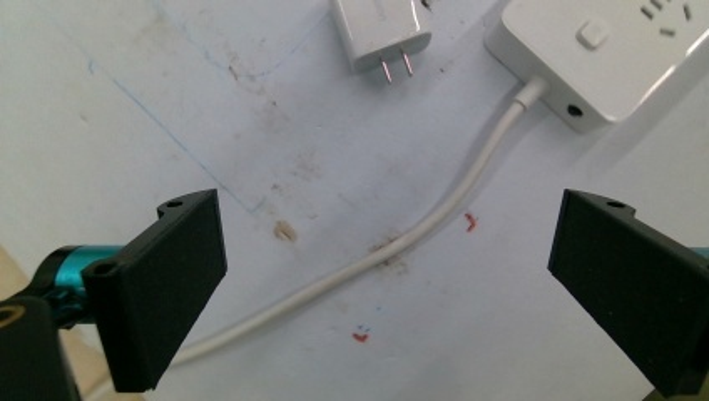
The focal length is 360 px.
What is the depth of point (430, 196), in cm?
22.0
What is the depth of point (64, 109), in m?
0.234
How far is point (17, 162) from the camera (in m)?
0.235
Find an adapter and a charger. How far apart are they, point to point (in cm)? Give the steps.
Adapter: at (604, 47), depth: about 18.7 cm
Charger: at (382, 25), depth: about 19.9 cm
Gap in the image plane: about 11.6 cm
Depth gap = 19.9 - 18.7 = 1.2 cm
Total distance = sqrt(gap in the image plane^2 + depth gap^2) = sqrt(11.6^2 + 1.2^2) = 11.7 cm
